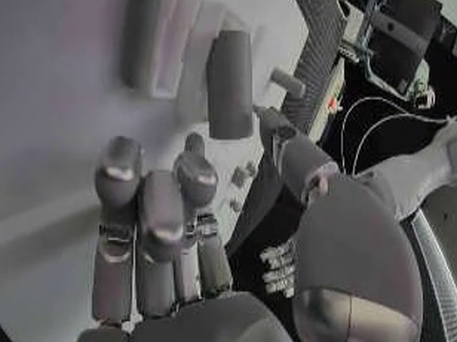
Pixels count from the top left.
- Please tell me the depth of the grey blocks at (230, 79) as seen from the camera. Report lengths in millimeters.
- It's about 123mm away.
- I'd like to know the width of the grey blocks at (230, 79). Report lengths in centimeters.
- Probably around 3.0cm.
